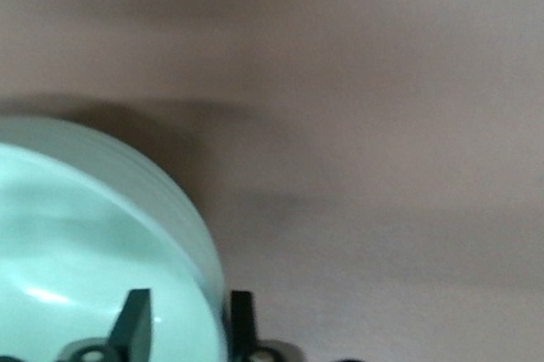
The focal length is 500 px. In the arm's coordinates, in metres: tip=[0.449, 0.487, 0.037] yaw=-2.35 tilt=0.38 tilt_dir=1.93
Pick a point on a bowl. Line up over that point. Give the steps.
Bowl: pixel (4, 253)
Where the gripper would land: (214, 239)
Gap right in the picture ≈ -0.086 m
Gap up in the picture ≈ -0.006 m
Picture right, in the arm's axes = (cos(yaw), sin(yaw)) = (cos(-2.35), sin(-2.35)) = (-0.703, -0.711)
Picture up, in the arm's axes = (-sin(yaw), cos(yaw)) = (0.711, -0.703)
Move = gap right × picture right + gap up × picture up = -0.086 × (-0.703, -0.711) + (-0.006) × (0.711, -0.703) = (0.056, 0.065) m
New position = tip + move = (0.449, 0.487) + (0.056, 0.065) = (0.505, 0.552) m
Distance to move = √(0.056² + 0.065²) = 0.086 m
Lined up before moving (within 0.02 m)? 0.086 ≥ 0.02, so no
